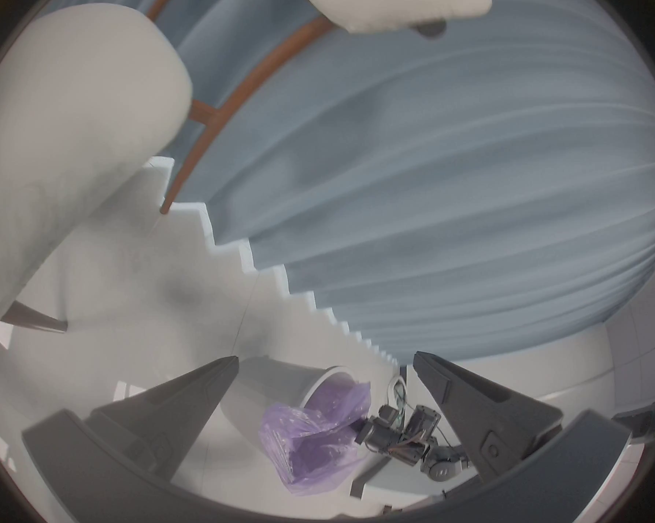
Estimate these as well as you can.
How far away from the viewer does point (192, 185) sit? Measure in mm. 421 millimeters
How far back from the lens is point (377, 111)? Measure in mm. 273 millimeters
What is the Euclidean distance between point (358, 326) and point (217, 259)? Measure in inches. 35.1 inches
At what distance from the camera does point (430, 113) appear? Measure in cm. 23.4 centimeters
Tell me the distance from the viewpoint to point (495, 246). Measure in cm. 43.3 centimeters
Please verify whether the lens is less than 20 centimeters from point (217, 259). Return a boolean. false
